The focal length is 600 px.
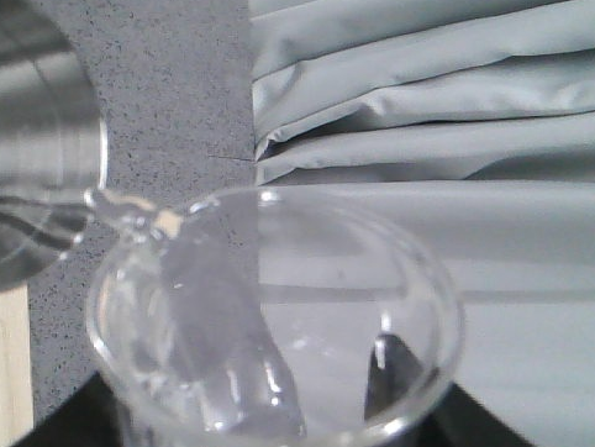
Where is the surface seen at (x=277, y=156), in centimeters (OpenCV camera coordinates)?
(-2.2, -7.1, 63.8)

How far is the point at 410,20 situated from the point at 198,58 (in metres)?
0.202

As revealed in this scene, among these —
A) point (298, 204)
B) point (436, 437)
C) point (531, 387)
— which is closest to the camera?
point (436, 437)

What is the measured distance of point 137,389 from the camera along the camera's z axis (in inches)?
3.81

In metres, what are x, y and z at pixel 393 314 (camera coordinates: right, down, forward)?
(0.020, 0.019, 0.127)

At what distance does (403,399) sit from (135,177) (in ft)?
1.280

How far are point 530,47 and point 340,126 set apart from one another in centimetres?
18.1

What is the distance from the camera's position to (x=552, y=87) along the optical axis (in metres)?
0.527

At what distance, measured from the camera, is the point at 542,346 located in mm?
589

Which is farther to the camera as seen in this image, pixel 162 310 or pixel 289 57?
pixel 289 57

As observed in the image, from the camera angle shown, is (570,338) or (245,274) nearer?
(245,274)

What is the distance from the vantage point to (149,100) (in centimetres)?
47.7

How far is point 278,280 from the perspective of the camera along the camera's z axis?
12.1cm

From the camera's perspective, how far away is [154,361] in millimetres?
93

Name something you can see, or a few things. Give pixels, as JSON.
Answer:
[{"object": "tilted glass beaker", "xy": [275, 340]}]

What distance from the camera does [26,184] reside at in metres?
0.107

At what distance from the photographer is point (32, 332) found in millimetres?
360

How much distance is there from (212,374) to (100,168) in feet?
0.136
